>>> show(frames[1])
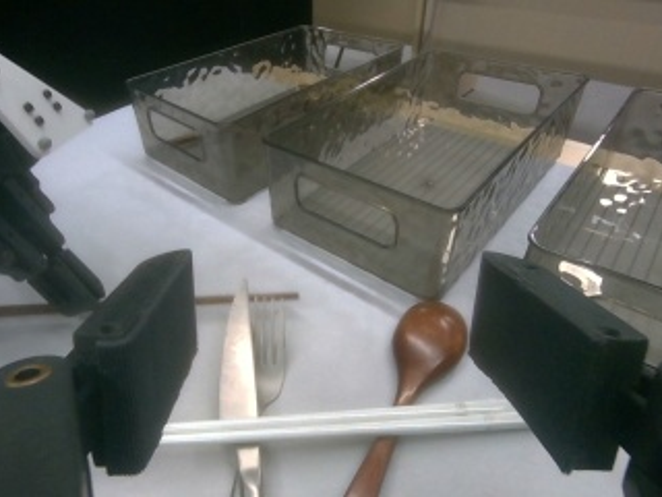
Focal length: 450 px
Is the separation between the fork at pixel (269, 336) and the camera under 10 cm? No.
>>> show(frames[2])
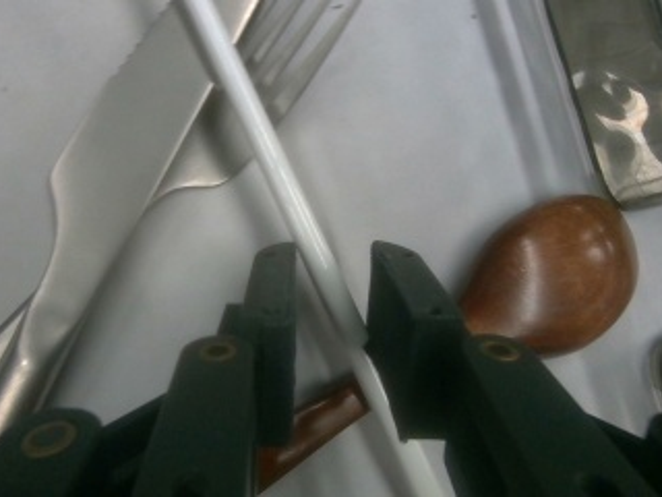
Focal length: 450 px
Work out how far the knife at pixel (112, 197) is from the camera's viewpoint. Approx. 9.2 cm.
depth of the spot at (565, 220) Approx. 12.9 cm.
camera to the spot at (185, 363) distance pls Approx. 6.1 cm.
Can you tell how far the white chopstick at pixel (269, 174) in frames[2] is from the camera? Approx. 10.8 cm.
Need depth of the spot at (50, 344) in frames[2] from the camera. Approx. 8.8 cm.
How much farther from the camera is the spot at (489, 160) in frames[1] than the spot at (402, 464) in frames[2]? 32.6 cm.
